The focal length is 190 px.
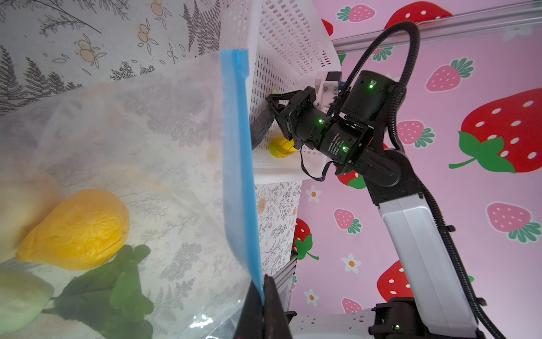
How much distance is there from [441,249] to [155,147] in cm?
39.2

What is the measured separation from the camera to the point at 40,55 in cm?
16.0

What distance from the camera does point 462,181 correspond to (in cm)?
49.5

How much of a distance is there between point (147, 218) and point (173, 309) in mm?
162

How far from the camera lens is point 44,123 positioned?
168mm

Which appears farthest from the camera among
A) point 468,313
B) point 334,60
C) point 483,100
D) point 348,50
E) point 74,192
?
point 348,50

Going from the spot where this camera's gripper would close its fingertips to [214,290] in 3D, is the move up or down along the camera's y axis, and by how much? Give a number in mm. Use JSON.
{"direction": "down", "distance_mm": 163}

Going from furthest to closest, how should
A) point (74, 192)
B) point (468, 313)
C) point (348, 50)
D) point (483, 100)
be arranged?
point (348, 50), point (483, 100), point (468, 313), point (74, 192)

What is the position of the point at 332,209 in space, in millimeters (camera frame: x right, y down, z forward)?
(252, 108, 692)

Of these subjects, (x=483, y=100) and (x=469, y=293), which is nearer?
(x=469, y=293)

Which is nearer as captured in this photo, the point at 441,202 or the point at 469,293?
the point at 469,293

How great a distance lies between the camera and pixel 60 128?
6.96 inches

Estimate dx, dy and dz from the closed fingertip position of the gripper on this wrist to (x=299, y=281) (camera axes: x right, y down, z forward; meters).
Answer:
(0.152, 0.348, 0.685)

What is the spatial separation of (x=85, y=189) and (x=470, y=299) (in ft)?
1.538

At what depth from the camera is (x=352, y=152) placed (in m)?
0.291

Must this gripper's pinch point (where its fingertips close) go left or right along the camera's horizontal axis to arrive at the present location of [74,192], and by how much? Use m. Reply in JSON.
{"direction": "left", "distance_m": 0.187}

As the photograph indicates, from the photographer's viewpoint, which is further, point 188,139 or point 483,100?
point 483,100

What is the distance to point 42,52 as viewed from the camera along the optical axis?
16.0cm

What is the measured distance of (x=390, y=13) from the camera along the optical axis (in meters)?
0.502

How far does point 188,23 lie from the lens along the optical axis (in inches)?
10.03

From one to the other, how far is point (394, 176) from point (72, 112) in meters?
0.366

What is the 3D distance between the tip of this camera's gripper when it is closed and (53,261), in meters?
0.177

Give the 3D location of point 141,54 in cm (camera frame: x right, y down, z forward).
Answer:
(-14.0, -13.2, 21.8)

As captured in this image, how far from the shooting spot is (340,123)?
1.003ft

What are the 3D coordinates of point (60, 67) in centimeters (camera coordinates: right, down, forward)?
(-18.2, -9.4, 17.0)

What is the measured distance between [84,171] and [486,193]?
792 mm

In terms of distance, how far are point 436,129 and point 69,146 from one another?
0.755m
